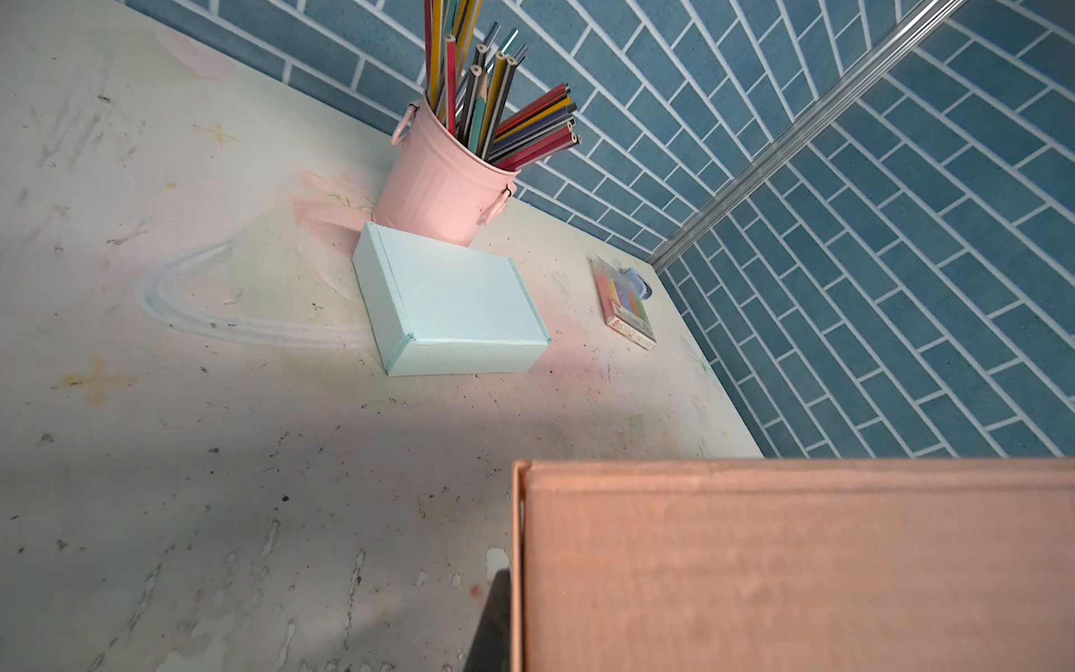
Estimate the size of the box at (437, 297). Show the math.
Real span: about 15.4 cm
Edges: (364, 299), (529, 295)
Apparent span = sqrt((529 - 364)^2 + (299 - 295)^2) = 165 px
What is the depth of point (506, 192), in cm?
33.6
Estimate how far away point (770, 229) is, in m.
0.771
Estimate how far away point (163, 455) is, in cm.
18.3
